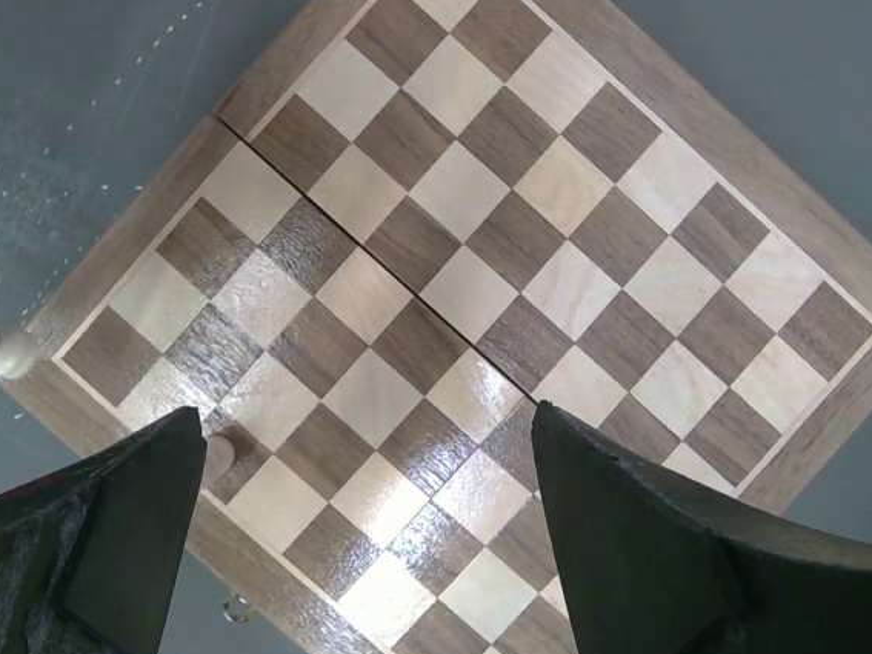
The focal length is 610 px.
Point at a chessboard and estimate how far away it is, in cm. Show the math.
Position in the image: (457, 228)
Endpoints: (231, 581), (667, 121)
Size in pixels = √((667 − 231)² + (581 − 121)²) = 634 px
True size ≈ 26.4 cm
Depth = focal length × true size ÷ size in pixels = 610 × 26.4 ÷ 634 = 25.4 cm
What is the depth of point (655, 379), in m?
0.25
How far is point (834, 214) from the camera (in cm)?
24.8
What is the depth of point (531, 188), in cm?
24.6
